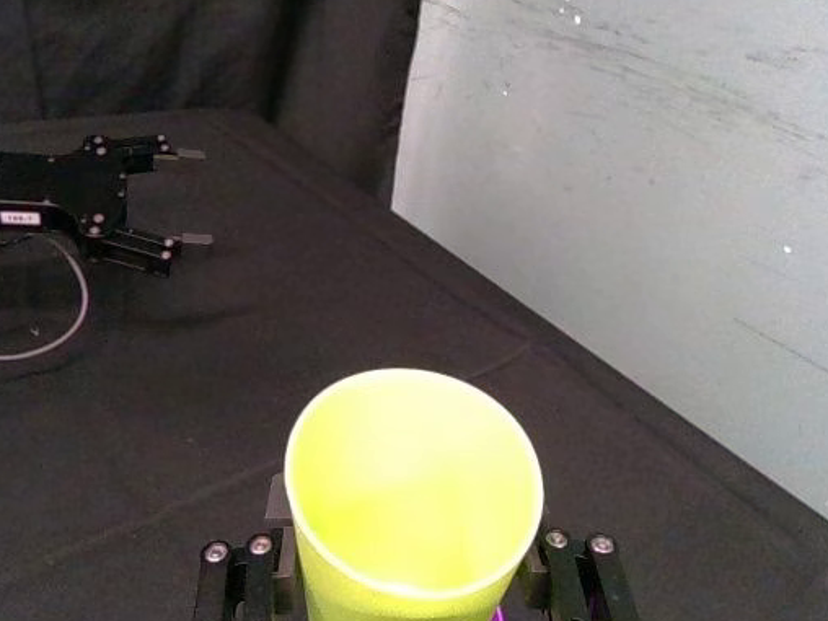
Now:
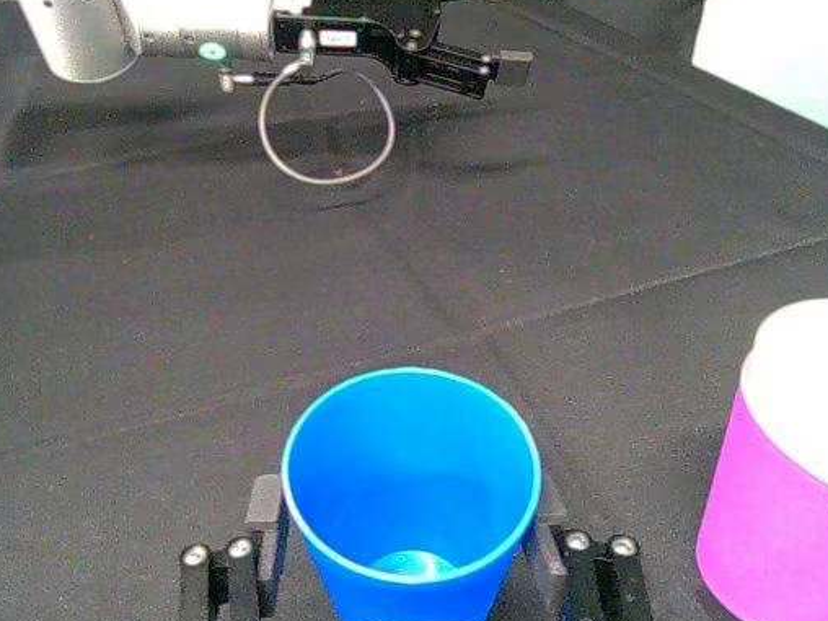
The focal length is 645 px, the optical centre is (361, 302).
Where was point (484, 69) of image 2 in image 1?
[166, 253]
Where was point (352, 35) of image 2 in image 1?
[35, 215]
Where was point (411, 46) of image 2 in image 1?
[94, 232]
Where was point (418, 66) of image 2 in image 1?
[103, 248]
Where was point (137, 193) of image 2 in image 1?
out of view
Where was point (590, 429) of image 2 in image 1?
hidden
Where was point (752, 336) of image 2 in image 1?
hidden
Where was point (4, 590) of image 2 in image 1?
out of view
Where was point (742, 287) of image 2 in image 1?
hidden
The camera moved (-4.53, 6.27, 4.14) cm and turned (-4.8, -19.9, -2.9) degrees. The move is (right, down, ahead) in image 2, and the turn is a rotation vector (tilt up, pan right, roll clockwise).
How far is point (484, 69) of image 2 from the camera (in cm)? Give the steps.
In image 1: (166, 253)
Lens distortion: small
Corrected for the turn = (166, 253) rotated by (4.8, 19.9, 2.9) degrees = (399, 197)
Parallax in y = 197 - 69 = 128 px
Pixels from centre = 197 - 302 = -105 px
Depth = (focal length * move down - pixels from centre * move ahead) / parallax = (645 * 6.27 - (-105) * 4.14) / 128 = (4044.15 - (-434.7)) / 128 = 4478.85 / 128 = 35.0 cm
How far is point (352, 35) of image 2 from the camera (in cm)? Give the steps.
In image 1: (35, 215)
Lens distortion: small
Corrected for the turn = (35, 215) rotated by (4.8, 19.9, 2.9) degrees = (286, 161)
Parallax in y = 161 - 35 = 126 px
Pixels from centre = 161 - 302 = -141 px
Depth = (focal length * move down - pixels from centre * move ahead) / parallax = (645 * 6.27 - (-141) * 4.14) / 126 = (4044.15 - (-583.74)) / 126 = 4627.89 / 126 = 36.7 cm
